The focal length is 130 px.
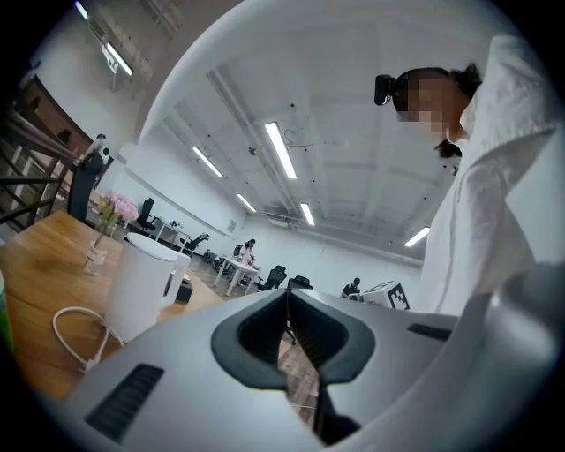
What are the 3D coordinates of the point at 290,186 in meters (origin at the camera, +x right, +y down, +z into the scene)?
(0.219, -1.256, 4.314)

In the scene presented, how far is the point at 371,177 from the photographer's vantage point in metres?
2.909

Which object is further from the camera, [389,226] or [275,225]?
[275,225]

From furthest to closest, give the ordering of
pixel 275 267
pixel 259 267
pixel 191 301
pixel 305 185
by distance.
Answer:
pixel 259 267 > pixel 305 185 > pixel 275 267 > pixel 191 301

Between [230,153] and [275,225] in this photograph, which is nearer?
[230,153]

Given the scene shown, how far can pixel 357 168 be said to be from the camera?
2.835 metres

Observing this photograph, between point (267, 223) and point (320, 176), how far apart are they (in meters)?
3.429

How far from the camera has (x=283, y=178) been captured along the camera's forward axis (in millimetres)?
4064

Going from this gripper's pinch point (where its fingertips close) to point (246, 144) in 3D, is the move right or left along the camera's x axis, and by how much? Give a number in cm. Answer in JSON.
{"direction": "left", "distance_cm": 98.9}

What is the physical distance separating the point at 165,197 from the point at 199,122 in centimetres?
265.1

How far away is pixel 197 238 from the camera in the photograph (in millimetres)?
4297

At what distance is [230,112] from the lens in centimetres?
217.0

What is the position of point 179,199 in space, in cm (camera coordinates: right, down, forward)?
(-375.0, -91.6, 403.1)

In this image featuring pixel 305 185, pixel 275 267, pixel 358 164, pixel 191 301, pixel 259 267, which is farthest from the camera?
pixel 259 267

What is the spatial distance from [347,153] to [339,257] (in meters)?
3.519

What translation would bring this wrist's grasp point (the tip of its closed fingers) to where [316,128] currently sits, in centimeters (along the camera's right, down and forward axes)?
(63.4, -197.5, 217.9)

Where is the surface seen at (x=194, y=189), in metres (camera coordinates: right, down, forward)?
(-3.399, -1.339, 4.429)

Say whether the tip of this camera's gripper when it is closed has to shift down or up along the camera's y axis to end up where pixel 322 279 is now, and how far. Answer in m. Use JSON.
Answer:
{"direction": "down", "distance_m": 1.890}

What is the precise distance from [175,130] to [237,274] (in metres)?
4.688

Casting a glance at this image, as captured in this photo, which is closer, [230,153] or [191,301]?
[191,301]

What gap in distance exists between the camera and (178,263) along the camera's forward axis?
30.4 centimetres

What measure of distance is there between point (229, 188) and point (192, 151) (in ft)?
6.893

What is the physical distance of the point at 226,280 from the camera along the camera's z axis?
394.6 centimetres

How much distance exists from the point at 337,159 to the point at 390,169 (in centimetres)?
127.1

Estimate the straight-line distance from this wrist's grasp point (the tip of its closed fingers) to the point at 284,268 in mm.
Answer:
3535

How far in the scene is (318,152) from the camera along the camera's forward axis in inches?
109.25

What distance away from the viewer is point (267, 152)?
3202mm
